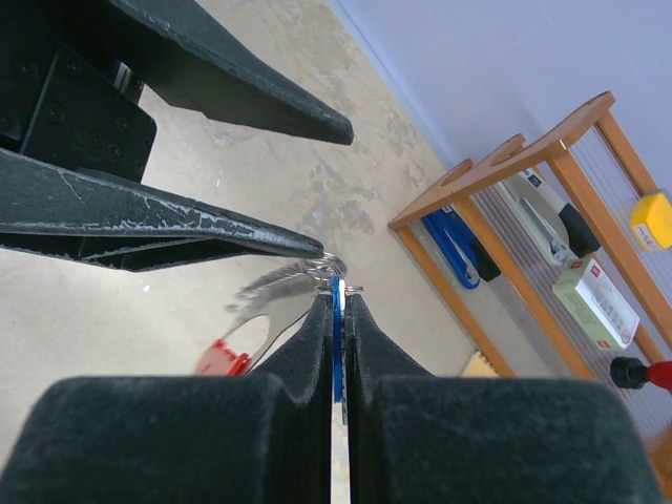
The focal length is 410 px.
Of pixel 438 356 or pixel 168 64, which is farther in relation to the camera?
pixel 438 356

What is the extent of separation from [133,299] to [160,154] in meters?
0.180

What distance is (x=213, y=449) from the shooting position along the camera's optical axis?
3.1 cm

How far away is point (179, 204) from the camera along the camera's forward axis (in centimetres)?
11.6

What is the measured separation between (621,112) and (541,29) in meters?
0.138

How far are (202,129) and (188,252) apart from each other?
433mm

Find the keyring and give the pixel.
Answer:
[334, 265]

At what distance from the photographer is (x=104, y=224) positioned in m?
0.105

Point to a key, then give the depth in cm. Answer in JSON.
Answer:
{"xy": [336, 315], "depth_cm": 11.9}

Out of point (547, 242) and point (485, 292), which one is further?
point (485, 292)

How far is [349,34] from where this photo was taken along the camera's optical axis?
25.75 inches

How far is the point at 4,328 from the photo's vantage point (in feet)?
1.361

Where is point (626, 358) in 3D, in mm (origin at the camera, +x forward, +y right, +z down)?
(530, 369, 132)

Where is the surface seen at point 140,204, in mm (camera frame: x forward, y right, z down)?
(110, -54, -14)

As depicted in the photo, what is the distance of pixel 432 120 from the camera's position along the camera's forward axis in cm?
67.7

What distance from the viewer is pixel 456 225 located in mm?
613

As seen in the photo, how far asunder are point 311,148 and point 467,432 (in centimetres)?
58.8

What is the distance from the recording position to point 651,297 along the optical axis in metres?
0.373
